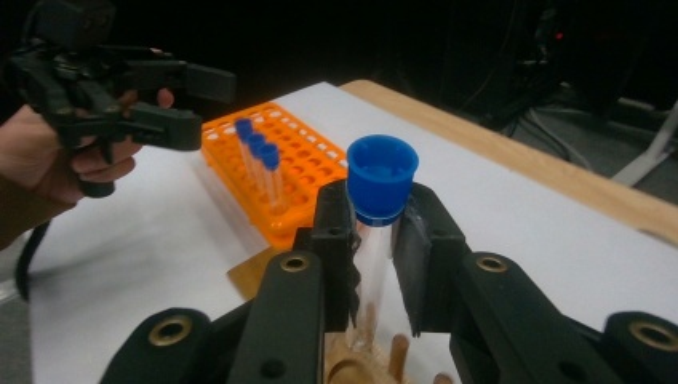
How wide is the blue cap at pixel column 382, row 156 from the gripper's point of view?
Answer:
0.014 meters
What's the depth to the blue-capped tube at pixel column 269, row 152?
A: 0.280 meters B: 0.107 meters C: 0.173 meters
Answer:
A: 0.280 meters
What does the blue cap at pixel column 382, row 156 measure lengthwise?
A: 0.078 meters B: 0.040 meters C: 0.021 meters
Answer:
C: 0.021 meters
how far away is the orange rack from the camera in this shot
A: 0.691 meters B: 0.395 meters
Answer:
B: 0.395 meters
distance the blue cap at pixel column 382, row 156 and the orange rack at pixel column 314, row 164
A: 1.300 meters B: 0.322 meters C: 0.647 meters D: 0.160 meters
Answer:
B: 0.322 meters
